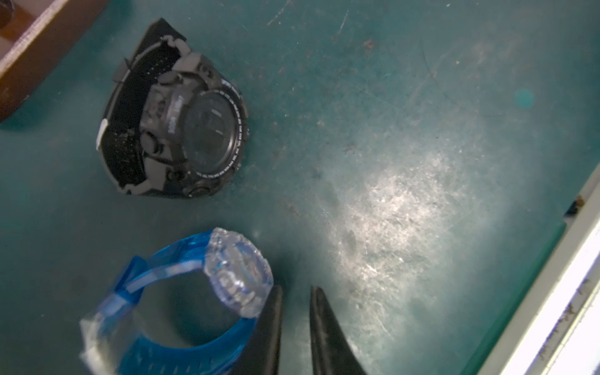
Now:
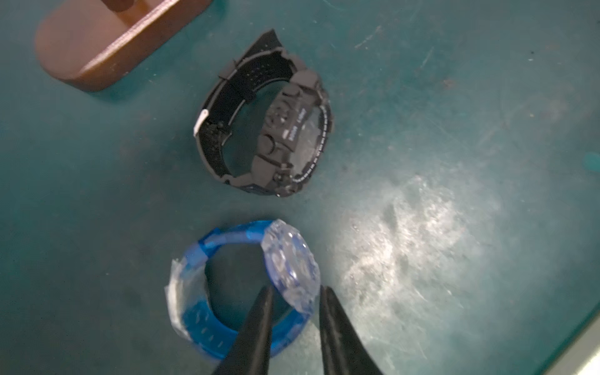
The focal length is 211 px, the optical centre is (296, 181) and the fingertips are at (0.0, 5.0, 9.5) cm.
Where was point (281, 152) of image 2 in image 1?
[168, 148]
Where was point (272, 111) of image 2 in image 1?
[148, 105]
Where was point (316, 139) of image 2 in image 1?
[233, 128]
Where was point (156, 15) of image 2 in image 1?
[40, 26]
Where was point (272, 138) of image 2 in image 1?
[153, 135]
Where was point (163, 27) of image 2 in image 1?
[54, 39]
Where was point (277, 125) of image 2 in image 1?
[154, 119]
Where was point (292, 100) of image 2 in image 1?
[169, 88]
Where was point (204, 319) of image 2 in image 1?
[148, 356]
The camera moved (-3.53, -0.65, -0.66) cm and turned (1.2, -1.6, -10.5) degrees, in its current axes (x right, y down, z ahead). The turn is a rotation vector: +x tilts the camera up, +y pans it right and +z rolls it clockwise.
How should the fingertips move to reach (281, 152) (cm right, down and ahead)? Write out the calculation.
In image 1: (168, 148)
Lens distortion: small
Without the rotation = (168, 148) rotated by (-1.2, 1.6, 10.5) degrees = (184, 131)
Parallax in x = 184 - 281 = -97 px
Pixels from centre = 184 - 296 = -112 px
Depth = (focal length × move right - pixels from centre × move ahead) / parallax = (211 × (-3.53) - (-112) × (-0.66)) / (-97) = (-744.83 - 73.92) / (-97) = -818.75 / (-97) = 8.4 cm
Right of the camera = (x - centre x) × depth / focal length = (281 - 296) × 8.4 / 211 = -0.6 cm
Down from the camera = (y - centre y) × depth / focal length = (152 - 181) × 8.4 / 211 = -1.2 cm
From the fingertips = (right, down, depth) - fingertips = (-0.6, -1.2, 8.4) - (0.0, 5.0, 9.5) = (-0.6, -6.2, -1.1) cm
Would closing now pinch that exact spot? no
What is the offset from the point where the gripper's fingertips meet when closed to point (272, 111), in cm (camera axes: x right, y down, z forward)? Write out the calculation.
In image 1: (148, 105)
Lens distortion: small
Without the rotation = (148, 105) rotated by (-1.2, 1.6, 10.5) degrees = (173, 87)
Parallax in x = 173 - 272 = -99 px
Pixels from centre = 173 - 296 = -123 px
Depth = (focal length × move right - pixels from centre × move ahead) / parallax = (211 × (-3.53) - (-123) × (-0.66)) / (-99) = (-744.83 - 81.18) / (-99) = -826.01 / (-99) = 8.3 cm
Right of the camera ≈ -0.9 cm
Down from the camera ≈ -2.6 cm
From the fingertips = (right, down, depth) - fingertips = (-0.9, -2.6, 8.3) - (0.0, 5.0, 9.5) = (-0.9, -7.6, -1.2) cm
Would closing now pinch that exact spot? no
